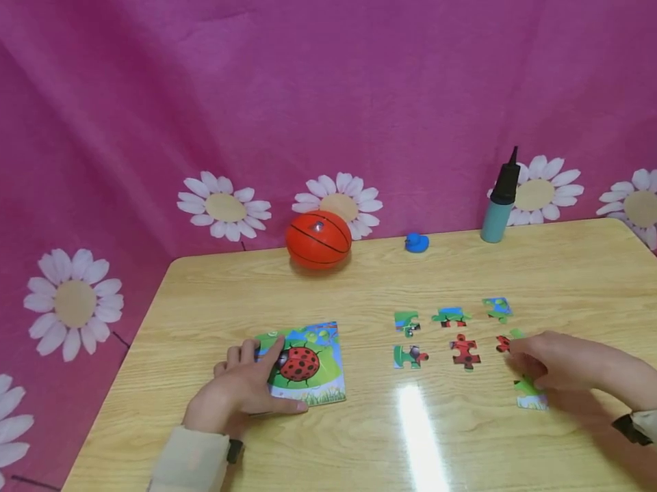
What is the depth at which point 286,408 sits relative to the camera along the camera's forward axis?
1.637 feet

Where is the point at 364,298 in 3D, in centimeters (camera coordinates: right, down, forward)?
(6.9, 11.1, 64.7)

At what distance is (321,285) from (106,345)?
1.223 ft

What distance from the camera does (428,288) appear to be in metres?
0.644

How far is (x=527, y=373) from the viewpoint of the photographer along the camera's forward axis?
481 millimetres

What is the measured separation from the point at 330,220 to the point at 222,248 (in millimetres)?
281

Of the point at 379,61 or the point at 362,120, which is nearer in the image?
the point at 379,61

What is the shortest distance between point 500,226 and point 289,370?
19.53 inches

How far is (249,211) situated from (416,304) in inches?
15.30

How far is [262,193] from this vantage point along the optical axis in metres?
0.683

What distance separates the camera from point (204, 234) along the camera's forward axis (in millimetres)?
758

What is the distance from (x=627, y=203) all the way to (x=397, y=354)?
58.9 centimetres

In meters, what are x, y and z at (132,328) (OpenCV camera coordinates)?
(-0.356, 0.168, 0.660)

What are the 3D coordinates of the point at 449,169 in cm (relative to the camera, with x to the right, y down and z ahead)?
(23.3, -16.5, 64.3)

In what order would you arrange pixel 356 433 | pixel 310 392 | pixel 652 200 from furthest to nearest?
pixel 652 200 > pixel 310 392 > pixel 356 433

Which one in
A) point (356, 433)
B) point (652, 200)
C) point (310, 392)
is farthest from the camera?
point (652, 200)

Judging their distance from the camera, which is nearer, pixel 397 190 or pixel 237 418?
pixel 237 418

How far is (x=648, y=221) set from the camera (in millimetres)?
613

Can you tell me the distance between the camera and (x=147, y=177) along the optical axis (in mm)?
645

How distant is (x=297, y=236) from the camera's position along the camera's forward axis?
2.165ft

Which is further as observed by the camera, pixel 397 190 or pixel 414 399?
pixel 397 190

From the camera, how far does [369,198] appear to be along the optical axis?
68.4 cm

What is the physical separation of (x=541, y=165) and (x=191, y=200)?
0.680 metres
